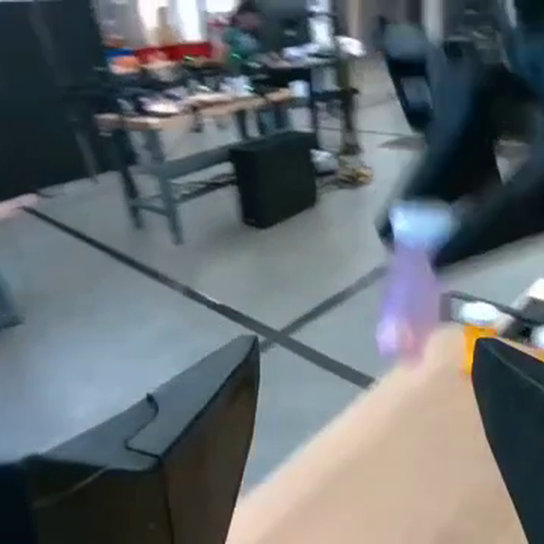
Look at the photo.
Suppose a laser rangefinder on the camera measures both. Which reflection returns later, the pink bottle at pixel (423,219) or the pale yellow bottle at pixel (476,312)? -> the pale yellow bottle
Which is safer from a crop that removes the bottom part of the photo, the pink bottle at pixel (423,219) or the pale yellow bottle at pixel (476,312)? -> the pink bottle
